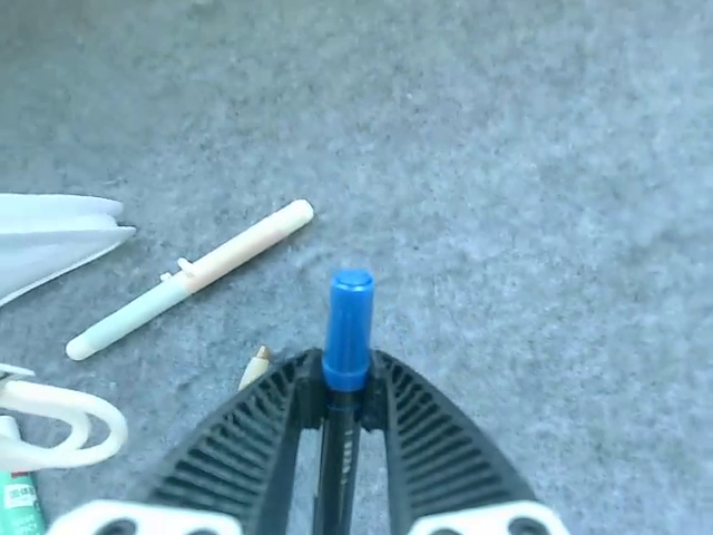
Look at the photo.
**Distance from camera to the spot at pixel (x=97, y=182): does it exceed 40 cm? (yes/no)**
no

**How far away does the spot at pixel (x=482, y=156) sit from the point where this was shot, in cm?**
22.4 cm

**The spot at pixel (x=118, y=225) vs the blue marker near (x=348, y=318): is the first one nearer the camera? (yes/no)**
no

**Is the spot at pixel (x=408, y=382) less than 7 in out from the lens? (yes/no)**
yes

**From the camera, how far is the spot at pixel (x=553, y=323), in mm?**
194 mm

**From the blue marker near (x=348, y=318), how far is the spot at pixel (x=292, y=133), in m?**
0.169 m

